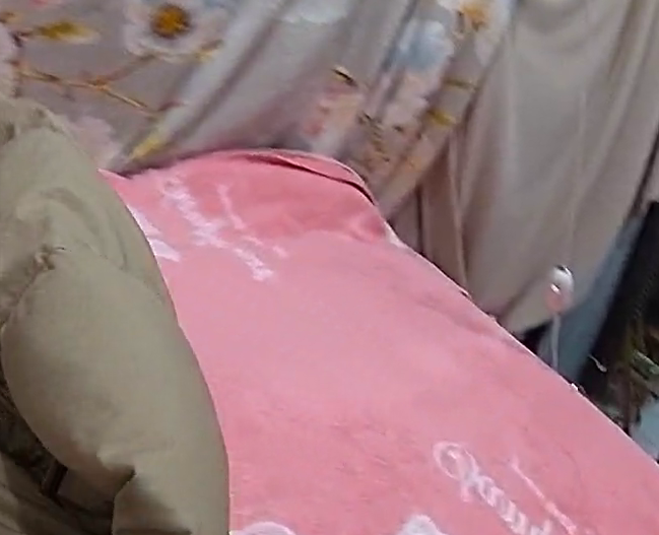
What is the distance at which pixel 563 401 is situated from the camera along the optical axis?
0.728m

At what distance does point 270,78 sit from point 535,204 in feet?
1.802

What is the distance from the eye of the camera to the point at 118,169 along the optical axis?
2.900 feet

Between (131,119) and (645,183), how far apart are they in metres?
1.009

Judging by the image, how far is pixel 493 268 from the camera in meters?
1.192

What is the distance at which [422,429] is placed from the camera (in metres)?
0.572

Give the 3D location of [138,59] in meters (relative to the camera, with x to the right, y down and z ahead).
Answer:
(-0.247, -0.293, 0.800)

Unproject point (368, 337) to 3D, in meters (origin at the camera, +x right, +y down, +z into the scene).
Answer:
(0.044, 0.077, 0.703)

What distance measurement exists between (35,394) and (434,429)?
1.711 ft

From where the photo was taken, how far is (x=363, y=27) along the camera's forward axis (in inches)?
38.01

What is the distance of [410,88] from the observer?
1006 mm

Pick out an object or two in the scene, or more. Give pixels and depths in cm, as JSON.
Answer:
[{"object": "blanket", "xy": [433, 413], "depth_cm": 60.2}]

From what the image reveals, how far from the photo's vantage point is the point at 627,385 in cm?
219.8

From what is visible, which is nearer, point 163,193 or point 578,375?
point 163,193

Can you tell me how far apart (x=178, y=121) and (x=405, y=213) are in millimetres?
462

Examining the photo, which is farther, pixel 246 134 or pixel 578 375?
pixel 578 375

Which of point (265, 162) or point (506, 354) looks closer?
point (506, 354)

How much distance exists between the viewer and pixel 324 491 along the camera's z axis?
45.1 centimetres
